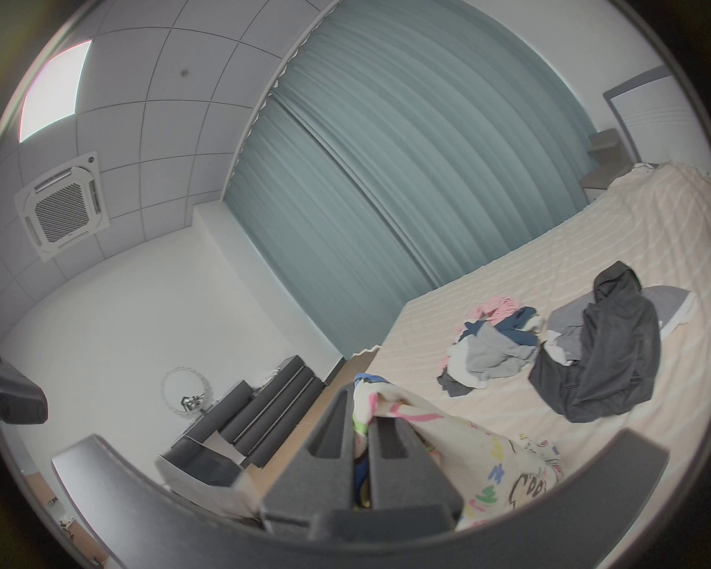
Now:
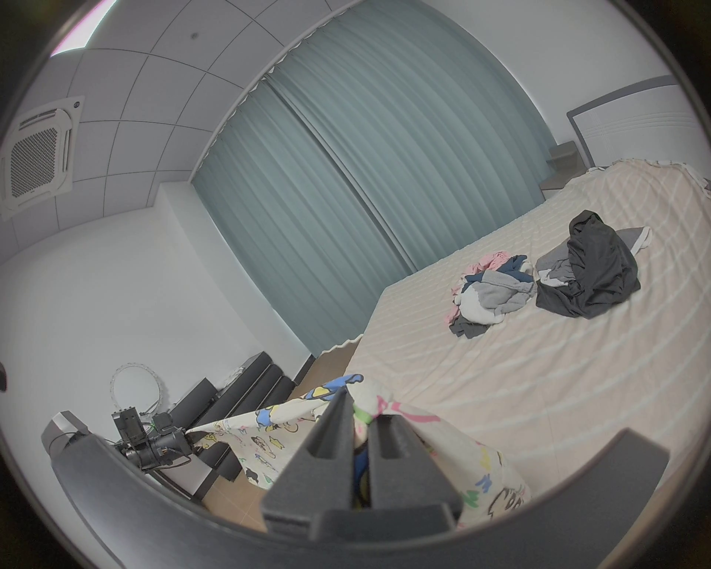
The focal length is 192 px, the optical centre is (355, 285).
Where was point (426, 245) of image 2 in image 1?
[450, 257]
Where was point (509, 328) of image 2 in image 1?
[490, 398]
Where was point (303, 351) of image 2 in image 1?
[335, 354]
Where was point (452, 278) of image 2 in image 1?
[465, 307]
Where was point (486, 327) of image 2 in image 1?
[469, 389]
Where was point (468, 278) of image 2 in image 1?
[467, 326]
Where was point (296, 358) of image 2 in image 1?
[327, 360]
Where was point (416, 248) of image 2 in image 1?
[440, 260]
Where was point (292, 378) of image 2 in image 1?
[323, 379]
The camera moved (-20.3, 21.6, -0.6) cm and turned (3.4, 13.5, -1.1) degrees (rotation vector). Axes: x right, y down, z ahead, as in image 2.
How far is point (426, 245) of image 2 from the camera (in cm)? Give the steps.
Same point in image 1: (450, 257)
Lens distortion: too large to triangulate
Depth by eye ≈ 154.1 cm
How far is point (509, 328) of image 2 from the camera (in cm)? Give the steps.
Same point in image 1: (490, 398)
Lens distortion: too large to triangulate
Depth by eye ≈ 47.1 cm
